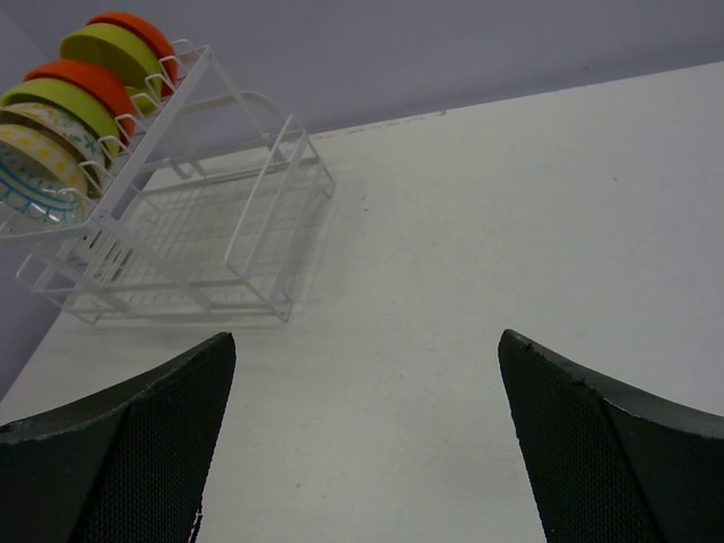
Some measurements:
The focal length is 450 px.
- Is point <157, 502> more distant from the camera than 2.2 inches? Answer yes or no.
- Yes
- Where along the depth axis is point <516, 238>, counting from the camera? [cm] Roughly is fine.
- ~52 centimetres
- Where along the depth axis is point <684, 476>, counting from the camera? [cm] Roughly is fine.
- ~6 centimetres
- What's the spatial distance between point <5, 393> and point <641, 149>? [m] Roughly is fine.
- ~1.03 metres
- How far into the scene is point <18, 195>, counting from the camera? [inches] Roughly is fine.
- ~18 inches
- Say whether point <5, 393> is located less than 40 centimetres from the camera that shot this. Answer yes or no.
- No
